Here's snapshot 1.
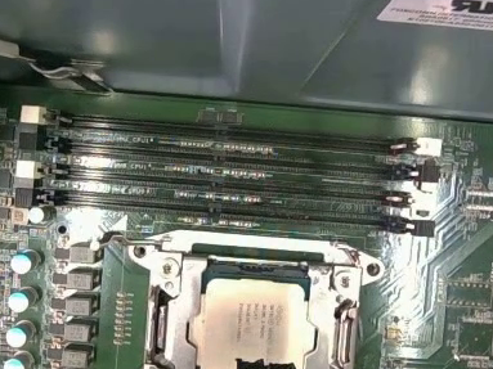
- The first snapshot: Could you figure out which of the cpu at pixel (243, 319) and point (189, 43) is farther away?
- The cpu at pixel (243, 319)
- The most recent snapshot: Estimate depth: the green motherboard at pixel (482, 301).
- About 21.1 cm
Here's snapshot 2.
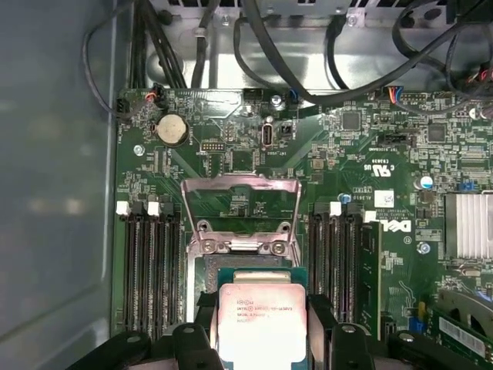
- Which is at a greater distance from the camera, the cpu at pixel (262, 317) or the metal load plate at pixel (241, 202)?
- The metal load plate
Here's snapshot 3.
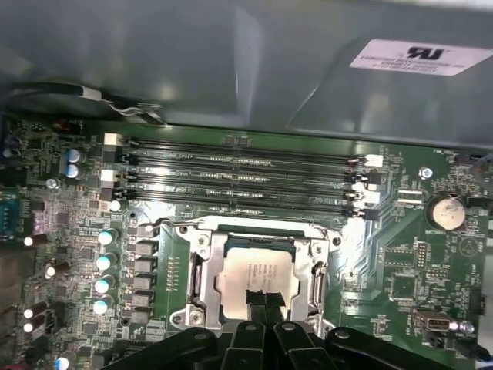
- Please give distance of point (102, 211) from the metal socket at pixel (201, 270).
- About 7.2 cm
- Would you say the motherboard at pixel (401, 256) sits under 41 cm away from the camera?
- Yes
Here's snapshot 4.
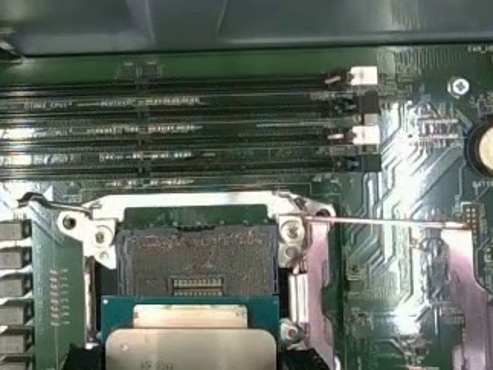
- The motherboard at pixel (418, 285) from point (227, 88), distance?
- About 10.2 cm
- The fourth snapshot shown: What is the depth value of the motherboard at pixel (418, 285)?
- About 23.8 cm
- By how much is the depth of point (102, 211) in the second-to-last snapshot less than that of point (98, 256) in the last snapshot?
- 3.4 cm
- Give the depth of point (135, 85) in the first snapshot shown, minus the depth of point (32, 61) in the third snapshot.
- 9.1 cm
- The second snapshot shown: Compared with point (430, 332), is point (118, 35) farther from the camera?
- Yes
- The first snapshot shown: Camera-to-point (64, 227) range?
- About 20.5 cm
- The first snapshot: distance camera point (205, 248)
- About 20.5 cm
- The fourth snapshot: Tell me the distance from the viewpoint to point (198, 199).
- About 22.5 cm
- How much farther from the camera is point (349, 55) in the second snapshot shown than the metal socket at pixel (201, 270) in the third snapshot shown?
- 4.3 cm
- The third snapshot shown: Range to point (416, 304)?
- About 19.2 cm
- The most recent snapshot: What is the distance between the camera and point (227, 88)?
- About 22.5 cm
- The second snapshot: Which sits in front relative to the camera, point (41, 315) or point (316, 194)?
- Point (41, 315)
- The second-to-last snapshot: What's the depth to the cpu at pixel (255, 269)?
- About 18.1 cm
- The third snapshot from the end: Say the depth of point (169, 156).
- About 21.3 cm
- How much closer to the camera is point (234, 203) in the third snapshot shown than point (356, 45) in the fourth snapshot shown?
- 4.3 cm
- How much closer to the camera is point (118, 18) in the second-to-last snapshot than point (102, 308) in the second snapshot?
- 12.5 cm
